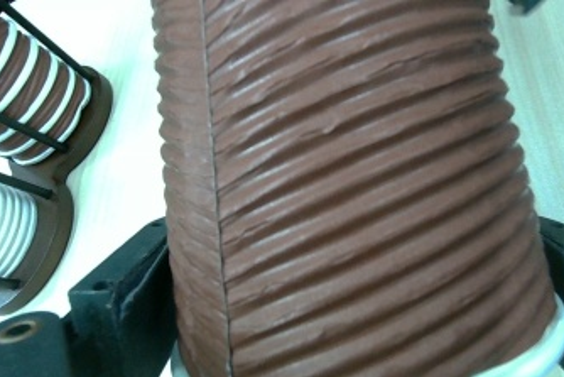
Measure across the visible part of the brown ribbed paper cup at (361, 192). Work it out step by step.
Real span ≈ 6.4 cm
Edge pixels: (168, 207), (527, 181)
Span in the image = √((527 − 168)² + (207 − 181)²) = 360 px
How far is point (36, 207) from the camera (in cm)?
26.1
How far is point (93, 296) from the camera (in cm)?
6.1
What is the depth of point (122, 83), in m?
0.30
